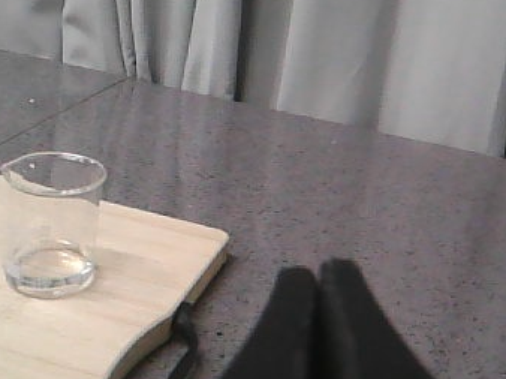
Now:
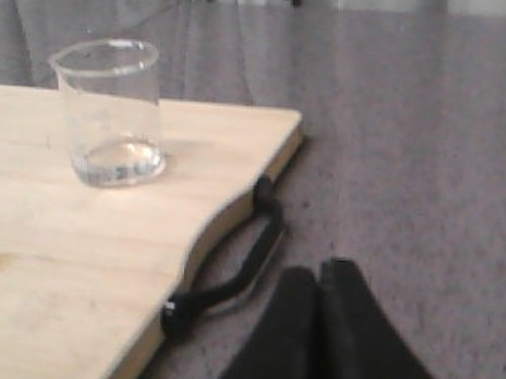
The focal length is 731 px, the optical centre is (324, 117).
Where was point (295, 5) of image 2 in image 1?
[236, 100]
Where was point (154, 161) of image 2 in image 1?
[84, 273]
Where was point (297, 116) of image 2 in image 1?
[224, 236]
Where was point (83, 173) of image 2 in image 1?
[13, 278]
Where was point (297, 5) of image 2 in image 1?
[238, 100]
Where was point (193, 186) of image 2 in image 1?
[118, 305]
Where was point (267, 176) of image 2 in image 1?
[188, 300]
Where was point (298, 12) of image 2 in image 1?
[238, 109]
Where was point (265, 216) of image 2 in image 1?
[181, 342]
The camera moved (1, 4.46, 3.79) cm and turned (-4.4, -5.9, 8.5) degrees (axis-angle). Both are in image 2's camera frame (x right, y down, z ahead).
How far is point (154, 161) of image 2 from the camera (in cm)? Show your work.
Same point in image 1: (84, 273)
Lens distortion: small
Corrected for the turn = (84, 273) rotated by (4.4, 5.9, -8.5) degrees = (188, 239)
Shift in y = 239 - 161 = 78 px
Pixels from centre = 239 - 117 = 122 px
Depth = (focal length · move down - pixels from centre · move ahead) / shift = (731 · 4.46 - 122 · 3.79) / 78 = (3260.26 - 462.38) / 78 = 2797.88 / 78 = 35.9 cm
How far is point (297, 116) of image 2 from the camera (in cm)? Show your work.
Same point in image 1: (224, 236)
Lens distortion: small
Corrected for the turn = (224, 236) rotated by (4.4, 5.9, -8.5) degrees = (314, 186)
Shift in y = 186 - 116 = 70 px
Pixels from centre = 186 - 117 = 69 px
Depth = (focal length · move down - pixels from centre · move ahead) / shift = (731 · 4.46 - 69 · 3.79) / 70 = (3260.26 - 261.51) / 70 = 2998.75 / 70 = 42.8 cm
